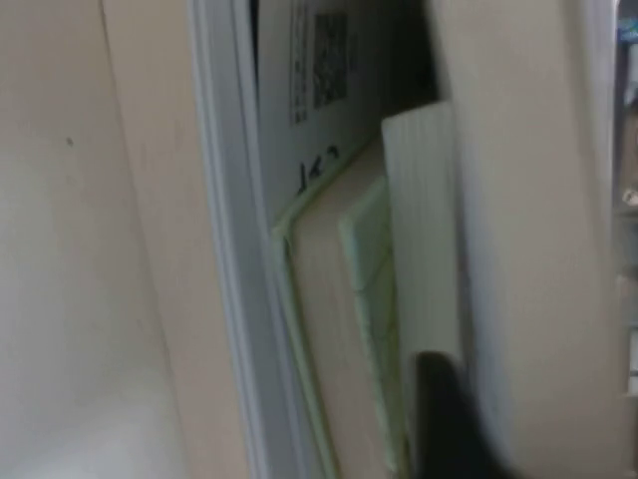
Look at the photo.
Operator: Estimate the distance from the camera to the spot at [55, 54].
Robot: 0.155 m
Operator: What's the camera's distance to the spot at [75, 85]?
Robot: 0.161 m
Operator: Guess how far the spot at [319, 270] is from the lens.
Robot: 0.153 m
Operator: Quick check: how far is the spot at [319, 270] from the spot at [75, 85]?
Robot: 0.081 m
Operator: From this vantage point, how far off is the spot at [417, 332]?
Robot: 0.162 m
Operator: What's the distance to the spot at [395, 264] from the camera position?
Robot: 0.162 m
